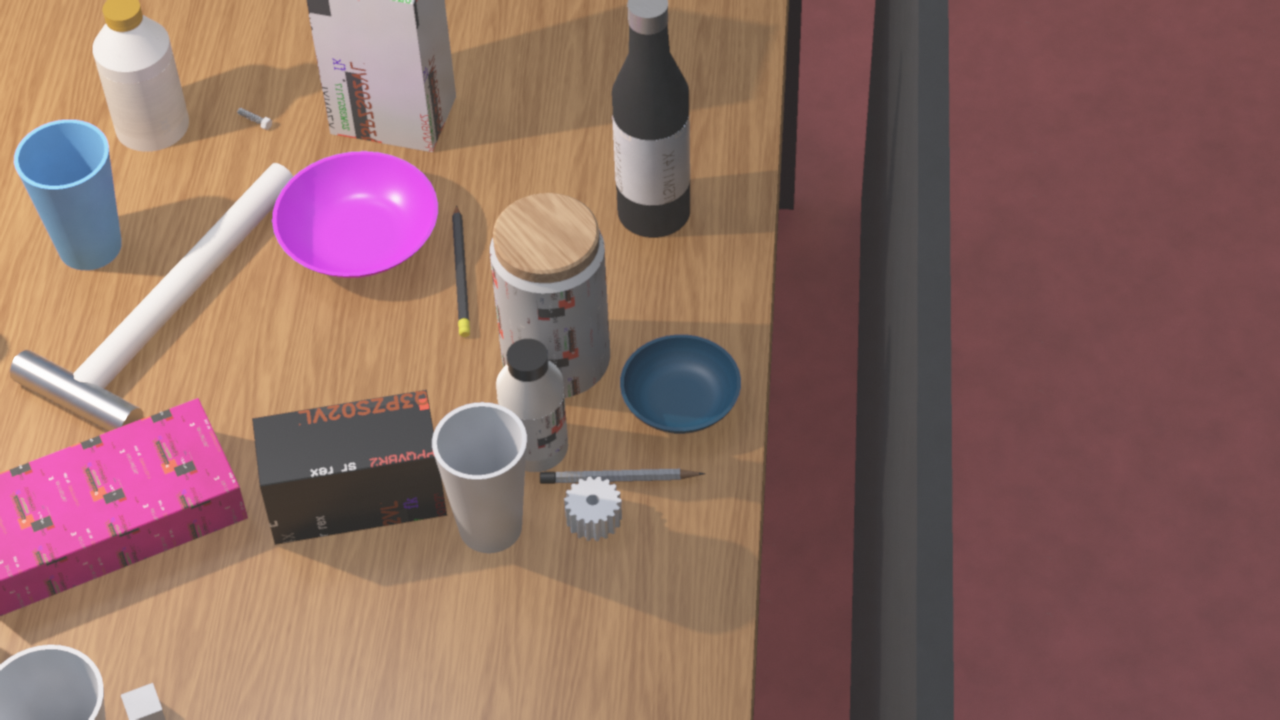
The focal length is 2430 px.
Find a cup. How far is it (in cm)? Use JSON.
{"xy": [72, 190], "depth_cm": 187.0}
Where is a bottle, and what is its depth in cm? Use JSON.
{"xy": [139, 78], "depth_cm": 197.0}
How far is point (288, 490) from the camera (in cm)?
174.0
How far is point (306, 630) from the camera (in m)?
1.75
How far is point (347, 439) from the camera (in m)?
1.75
